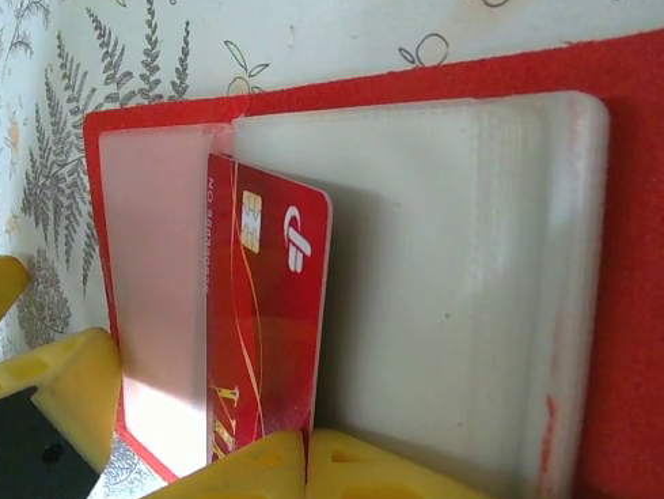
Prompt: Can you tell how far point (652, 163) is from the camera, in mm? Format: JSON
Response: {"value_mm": 64}

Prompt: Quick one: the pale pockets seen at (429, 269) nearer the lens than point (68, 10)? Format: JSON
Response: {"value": true}

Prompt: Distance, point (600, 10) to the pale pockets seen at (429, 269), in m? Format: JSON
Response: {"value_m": 0.040}

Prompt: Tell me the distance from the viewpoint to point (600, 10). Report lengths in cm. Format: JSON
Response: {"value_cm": 6.9}

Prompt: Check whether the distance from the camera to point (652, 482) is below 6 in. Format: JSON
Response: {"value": true}

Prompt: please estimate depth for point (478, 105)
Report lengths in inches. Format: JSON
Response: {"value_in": 2.9}

